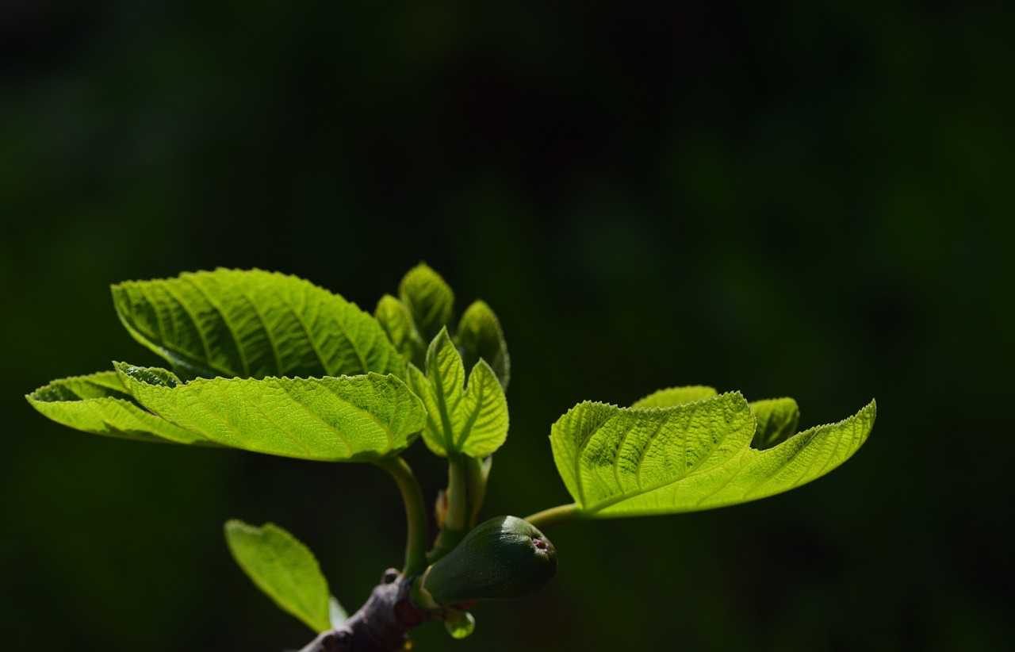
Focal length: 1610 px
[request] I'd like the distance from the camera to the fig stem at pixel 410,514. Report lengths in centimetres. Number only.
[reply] 33.8
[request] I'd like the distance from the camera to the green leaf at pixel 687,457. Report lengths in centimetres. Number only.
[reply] 30.3
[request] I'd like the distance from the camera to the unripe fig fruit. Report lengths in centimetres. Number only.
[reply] 30.0
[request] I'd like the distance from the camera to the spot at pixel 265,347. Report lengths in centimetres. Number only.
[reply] 34.9
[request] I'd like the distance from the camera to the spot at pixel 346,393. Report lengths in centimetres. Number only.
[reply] 29.4
